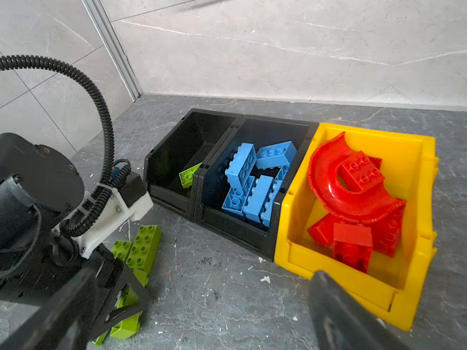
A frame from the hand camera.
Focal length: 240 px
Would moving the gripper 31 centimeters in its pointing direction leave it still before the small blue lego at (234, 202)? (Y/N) N
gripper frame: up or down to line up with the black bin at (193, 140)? down
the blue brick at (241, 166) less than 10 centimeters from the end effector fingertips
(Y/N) N
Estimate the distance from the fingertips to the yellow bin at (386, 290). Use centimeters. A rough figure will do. 21 centimeters
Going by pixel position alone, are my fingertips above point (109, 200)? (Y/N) N
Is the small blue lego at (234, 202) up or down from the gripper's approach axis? down
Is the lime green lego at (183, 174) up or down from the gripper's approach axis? down
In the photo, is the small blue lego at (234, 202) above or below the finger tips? above
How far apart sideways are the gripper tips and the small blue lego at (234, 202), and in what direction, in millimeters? 48 millimeters right
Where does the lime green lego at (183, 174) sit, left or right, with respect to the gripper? left
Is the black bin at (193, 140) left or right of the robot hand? left
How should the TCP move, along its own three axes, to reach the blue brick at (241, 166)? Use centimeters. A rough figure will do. 6 centimeters right, then 10 centimeters down, then 24 centimeters forward
